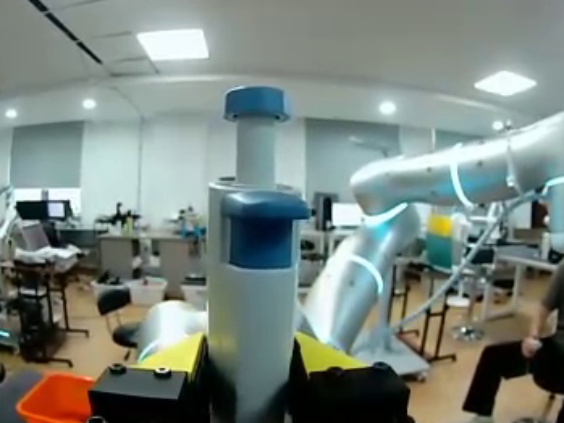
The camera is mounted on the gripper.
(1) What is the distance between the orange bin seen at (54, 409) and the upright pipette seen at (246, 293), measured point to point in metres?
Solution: 0.66 m
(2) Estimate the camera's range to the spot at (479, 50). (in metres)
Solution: 2.63 m
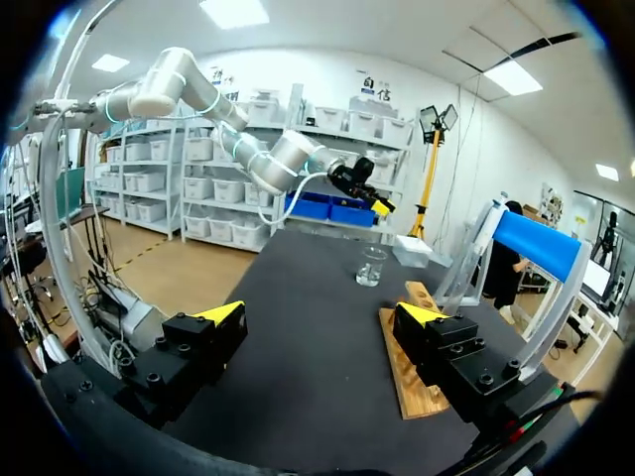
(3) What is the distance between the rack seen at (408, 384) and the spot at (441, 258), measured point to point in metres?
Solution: 0.57 m
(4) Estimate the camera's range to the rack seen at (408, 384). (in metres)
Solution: 0.21 m
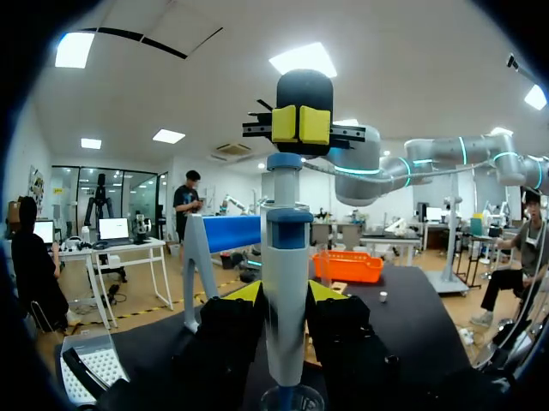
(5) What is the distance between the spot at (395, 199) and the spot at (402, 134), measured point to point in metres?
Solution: 2.20 m
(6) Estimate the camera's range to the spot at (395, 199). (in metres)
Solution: 4.62 m
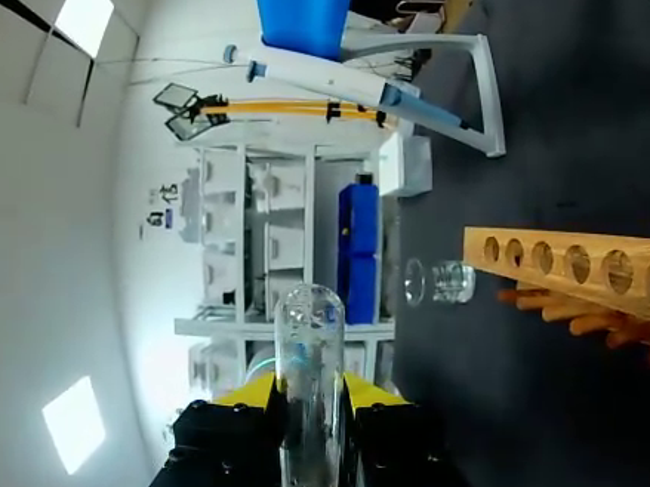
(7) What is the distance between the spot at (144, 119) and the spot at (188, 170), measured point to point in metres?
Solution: 0.70 m
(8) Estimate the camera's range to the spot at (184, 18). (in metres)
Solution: 2.23 m
